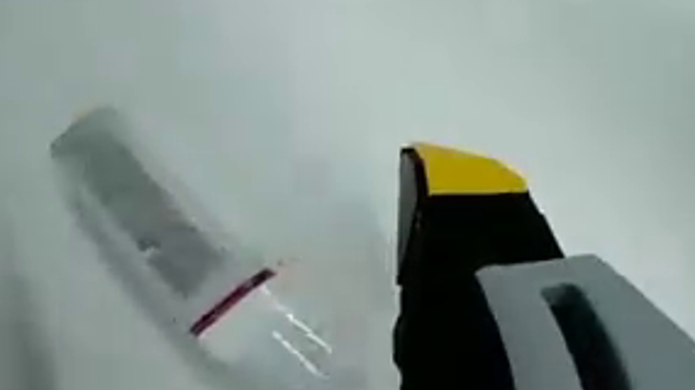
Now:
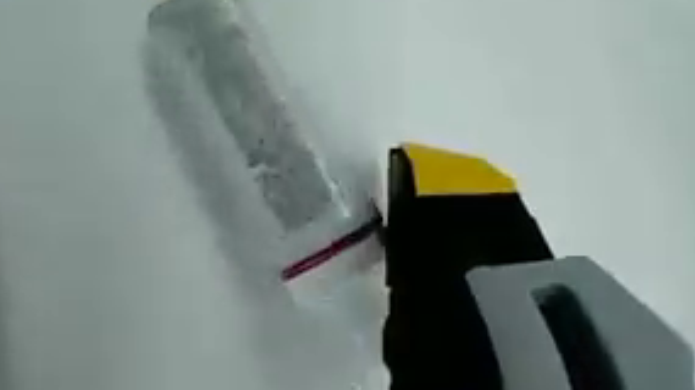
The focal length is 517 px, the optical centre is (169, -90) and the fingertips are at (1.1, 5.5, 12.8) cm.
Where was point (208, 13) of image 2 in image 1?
[98, 137]
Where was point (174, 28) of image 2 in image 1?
[72, 155]
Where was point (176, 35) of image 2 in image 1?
[75, 161]
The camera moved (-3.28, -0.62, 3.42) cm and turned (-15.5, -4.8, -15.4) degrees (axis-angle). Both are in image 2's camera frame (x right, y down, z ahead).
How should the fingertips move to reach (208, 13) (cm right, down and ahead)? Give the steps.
In image 1: (98, 137)
Lens distortion: too large to triangulate
Estimated depth ≈ 13.5 cm
Right of the camera = (x - centre x) × depth / focal length = (208 - 169) × 13.5 / 517 = 1.0 cm
Down from the camera = (y - centre y) × depth / focal length = (13 - (-90)) × 13.5 / 517 = 2.7 cm
From the fingertips = (right, down, depth) - fingertips = (1.0, 2.7, 13.5) - (1.1, 5.5, 12.8) = (-0.1, -2.8, 0.7) cm
Between the fingers? no
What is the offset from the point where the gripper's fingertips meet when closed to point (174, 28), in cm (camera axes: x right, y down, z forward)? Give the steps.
In image 1: (72, 155)
Lens distortion: too large to triangulate
Estimated depth ≈ 13.5 cm
Right of the camera = (x - centre x) × depth / focal length = (174 - 169) × 13.5 / 517 = 0.1 cm
Down from the camera = (y - centre y) × depth / focal length = (28 - (-90)) × 13.5 / 517 = 3.1 cm
From the fingertips = (right, down, depth) - fingertips = (0.1, 3.1, 13.5) - (1.1, 5.5, 12.8) = (-1.0, -2.4, 0.7) cm
Between the fingers? no
